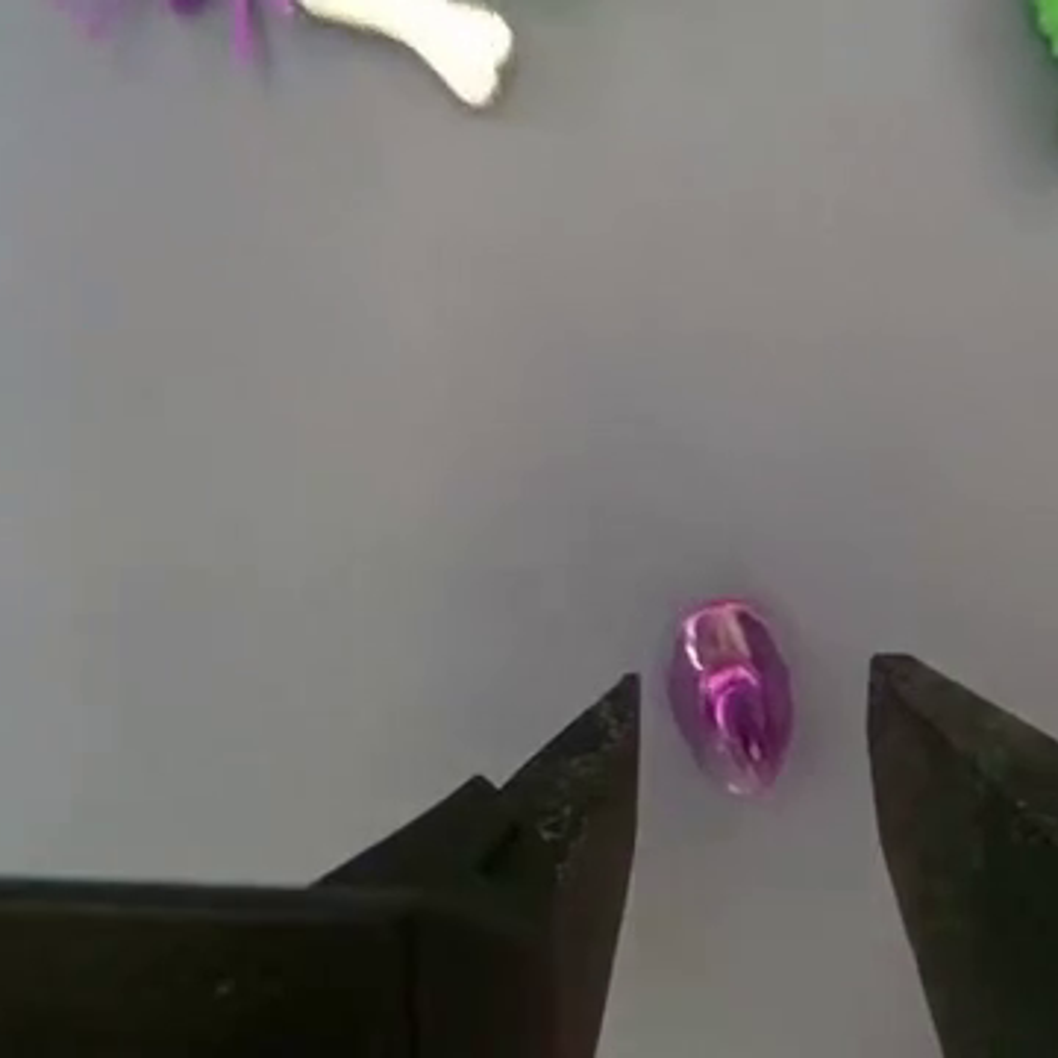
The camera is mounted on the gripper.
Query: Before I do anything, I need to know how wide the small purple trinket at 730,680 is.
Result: 15 mm
